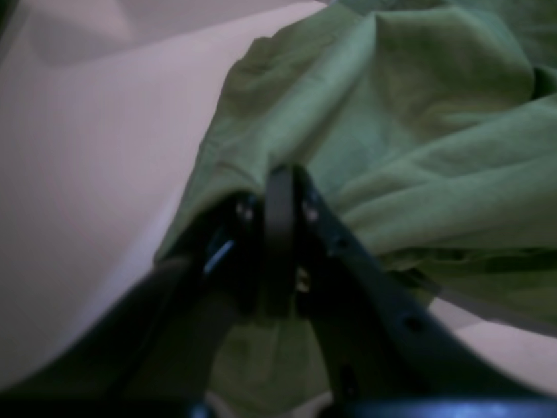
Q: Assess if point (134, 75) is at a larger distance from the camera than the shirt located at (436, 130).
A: Yes
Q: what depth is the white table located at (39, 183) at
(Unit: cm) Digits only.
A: 26.2
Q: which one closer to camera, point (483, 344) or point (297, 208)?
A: point (297, 208)
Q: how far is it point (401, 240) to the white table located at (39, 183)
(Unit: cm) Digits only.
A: 25.7
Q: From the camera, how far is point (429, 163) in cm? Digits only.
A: 15.4
